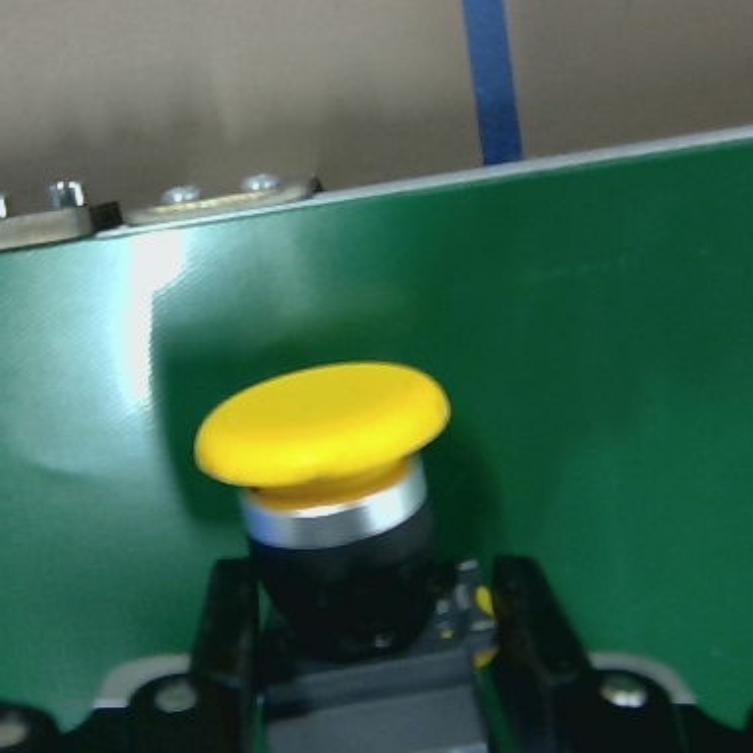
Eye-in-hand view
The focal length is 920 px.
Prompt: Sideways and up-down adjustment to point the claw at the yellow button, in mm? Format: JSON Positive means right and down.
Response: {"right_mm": -10, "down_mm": -38}

